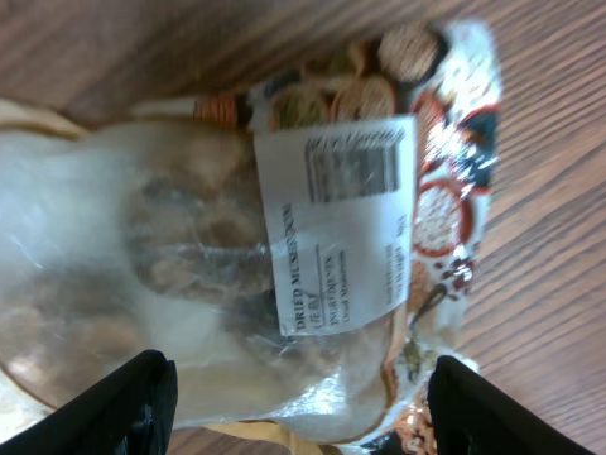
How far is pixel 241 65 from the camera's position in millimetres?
110

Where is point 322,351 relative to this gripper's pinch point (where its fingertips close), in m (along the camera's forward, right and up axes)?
(0.024, 0.007, -0.002)

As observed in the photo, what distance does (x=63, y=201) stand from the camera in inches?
4.67

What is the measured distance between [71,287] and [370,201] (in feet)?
0.32

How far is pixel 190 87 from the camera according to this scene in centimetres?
11.2

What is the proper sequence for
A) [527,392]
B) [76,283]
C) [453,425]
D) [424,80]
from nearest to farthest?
1. [453,425]
2. [424,80]
3. [76,283]
4. [527,392]

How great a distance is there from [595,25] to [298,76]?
0.273 ft

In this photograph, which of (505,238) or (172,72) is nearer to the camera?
(172,72)

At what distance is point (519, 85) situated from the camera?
11.8 cm

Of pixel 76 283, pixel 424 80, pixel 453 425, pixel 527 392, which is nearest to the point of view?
pixel 453 425

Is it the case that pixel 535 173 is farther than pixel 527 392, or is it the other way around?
pixel 527 392

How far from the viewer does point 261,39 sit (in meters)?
0.11

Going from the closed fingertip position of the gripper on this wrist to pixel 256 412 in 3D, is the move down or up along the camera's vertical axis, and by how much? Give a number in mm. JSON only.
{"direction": "down", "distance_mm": 25}

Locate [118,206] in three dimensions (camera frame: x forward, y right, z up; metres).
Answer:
(0.117, -0.053, 0.006)

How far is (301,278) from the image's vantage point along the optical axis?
0.11 meters

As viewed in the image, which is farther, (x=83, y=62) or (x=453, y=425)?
(x=83, y=62)

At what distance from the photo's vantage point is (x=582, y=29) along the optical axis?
112 mm

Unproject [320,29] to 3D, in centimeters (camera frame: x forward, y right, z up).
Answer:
(10.8, 0.5, 5.2)

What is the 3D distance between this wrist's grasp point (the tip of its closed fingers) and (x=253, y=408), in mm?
44

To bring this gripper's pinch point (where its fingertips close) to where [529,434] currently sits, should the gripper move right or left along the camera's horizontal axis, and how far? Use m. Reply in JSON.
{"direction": "right", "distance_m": 0.035}

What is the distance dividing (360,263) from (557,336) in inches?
4.49

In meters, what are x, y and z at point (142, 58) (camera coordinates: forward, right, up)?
(0.108, -0.043, 0.045)

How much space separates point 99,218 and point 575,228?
0.16 meters

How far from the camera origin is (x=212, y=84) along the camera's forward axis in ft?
0.37

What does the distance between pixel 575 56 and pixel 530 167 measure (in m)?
0.03

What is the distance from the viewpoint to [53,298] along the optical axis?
0.13m

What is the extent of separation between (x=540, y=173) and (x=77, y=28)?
141 mm
